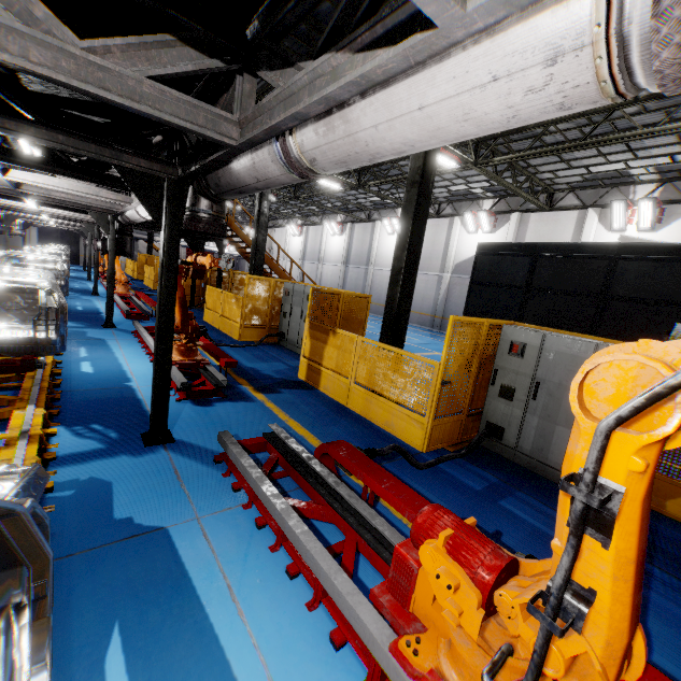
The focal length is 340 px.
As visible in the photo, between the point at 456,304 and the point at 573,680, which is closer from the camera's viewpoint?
the point at 573,680

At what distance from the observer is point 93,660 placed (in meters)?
2.13

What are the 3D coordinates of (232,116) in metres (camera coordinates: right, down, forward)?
(-0.80, -1.67, 2.58)

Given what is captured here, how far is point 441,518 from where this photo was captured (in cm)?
202

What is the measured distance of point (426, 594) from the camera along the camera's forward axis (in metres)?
2.19

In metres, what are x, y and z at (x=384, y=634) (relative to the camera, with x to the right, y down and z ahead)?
(0.28, 1.85, 2.16)

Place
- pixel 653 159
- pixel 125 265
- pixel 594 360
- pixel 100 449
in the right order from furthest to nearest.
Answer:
pixel 125 265, pixel 653 159, pixel 100 449, pixel 594 360

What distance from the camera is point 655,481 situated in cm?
484

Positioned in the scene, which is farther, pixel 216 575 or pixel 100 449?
pixel 100 449

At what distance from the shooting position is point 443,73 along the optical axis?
53.5 inches

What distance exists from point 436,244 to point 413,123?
988 inches

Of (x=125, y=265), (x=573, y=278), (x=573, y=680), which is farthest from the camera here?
(x=125, y=265)

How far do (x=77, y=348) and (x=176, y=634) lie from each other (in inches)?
319

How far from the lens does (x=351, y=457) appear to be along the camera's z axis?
382cm

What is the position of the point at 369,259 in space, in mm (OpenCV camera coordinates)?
(2567, -7109, 30293)

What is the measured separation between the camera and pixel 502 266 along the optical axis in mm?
11250

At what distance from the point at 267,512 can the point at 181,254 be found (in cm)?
5348

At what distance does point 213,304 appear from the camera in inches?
547

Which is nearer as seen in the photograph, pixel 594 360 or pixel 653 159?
pixel 594 360

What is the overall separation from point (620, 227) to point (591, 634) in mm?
20647

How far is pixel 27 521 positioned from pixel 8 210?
69.9ft

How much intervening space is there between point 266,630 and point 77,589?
1433 millimetres

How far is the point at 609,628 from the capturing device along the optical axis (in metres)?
1.30
